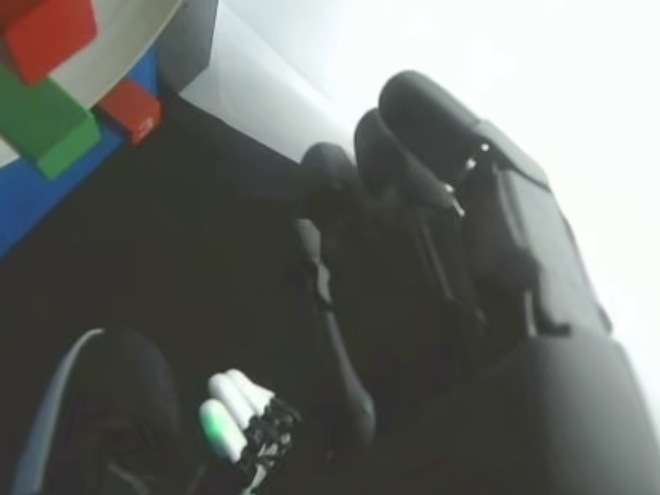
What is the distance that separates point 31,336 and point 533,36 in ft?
1.428

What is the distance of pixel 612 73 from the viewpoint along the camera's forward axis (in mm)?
347

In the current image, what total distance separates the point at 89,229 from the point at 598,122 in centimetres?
42.1

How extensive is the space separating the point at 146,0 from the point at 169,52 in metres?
0.164

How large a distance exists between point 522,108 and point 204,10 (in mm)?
277

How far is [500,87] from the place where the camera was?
0.403 m

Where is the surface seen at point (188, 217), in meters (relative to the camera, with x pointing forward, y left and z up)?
(0.504, 0.130, 0.028)

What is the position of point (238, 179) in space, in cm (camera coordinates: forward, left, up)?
(53.4, 9.0, 6.8)

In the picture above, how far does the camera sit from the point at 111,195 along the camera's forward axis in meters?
0.481

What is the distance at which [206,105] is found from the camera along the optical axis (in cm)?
55.4

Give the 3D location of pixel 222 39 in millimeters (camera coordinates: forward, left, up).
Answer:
(515, 102, 199)

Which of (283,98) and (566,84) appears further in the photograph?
(283,98)

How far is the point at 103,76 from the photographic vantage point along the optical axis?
316 mm

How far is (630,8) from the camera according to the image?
307mm

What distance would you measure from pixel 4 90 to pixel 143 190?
0.272 metres

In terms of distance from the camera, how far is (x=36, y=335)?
0.430m

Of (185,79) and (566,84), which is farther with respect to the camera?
(185,79)

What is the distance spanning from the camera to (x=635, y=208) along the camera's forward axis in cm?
43.1

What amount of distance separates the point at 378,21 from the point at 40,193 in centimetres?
29.1

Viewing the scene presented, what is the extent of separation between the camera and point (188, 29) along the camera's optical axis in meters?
0.459

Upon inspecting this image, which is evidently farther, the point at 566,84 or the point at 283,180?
the point at 283,180
